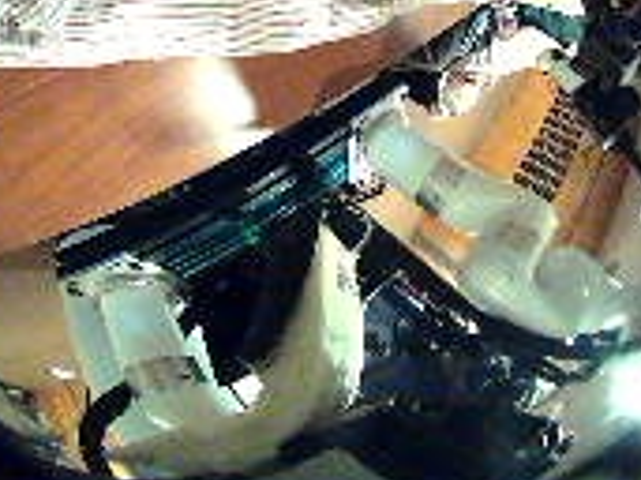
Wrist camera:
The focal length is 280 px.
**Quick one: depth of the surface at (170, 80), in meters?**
0.151

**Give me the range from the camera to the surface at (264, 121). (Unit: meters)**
0.229

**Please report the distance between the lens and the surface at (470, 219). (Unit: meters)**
0.399

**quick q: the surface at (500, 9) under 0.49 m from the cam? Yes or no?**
No.

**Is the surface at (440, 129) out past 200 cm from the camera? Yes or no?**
Yes.

